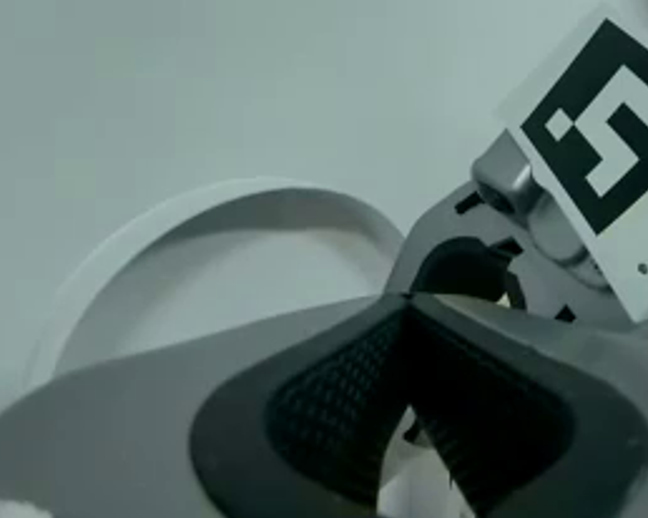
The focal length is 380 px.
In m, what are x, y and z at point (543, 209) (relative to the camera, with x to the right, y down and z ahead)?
(0.083, -0.014, 0.130)

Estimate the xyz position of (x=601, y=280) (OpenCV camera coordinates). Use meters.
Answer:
(0.095, 0.014, 0.116)

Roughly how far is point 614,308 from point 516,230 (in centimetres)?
5.3

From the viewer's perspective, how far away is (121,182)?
0.233m

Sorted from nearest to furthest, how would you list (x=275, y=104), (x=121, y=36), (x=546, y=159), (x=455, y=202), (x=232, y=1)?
(x=546, y=159), (x=455, y=202), (x=121, y=36), (x=232, y=1), (x=275, y=104)

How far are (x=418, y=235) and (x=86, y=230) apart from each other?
195 mm

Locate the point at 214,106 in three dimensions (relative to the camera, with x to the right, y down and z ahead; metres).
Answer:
(-0.086, -0.108, 0.272)

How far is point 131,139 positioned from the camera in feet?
0.751

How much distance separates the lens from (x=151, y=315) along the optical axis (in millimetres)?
249

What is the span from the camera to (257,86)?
0.302 metres

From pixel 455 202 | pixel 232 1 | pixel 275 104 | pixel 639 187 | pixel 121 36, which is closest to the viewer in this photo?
pixel 639 187

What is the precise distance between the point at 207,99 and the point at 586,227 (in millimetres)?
258

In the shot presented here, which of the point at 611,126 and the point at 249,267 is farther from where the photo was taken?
the point at 249,267

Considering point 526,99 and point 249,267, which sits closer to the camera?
point 526,99

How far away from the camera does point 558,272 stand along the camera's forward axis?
135 millimetres

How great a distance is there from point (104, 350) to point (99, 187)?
0.095m

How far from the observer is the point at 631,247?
8.8 centimetres

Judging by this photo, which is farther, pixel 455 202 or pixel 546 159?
pixel 455 202

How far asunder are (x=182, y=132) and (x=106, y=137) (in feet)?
0.172

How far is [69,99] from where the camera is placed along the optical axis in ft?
0.644

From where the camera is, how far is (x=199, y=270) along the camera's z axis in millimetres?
264

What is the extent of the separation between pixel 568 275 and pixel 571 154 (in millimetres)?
51

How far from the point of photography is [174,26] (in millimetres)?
224
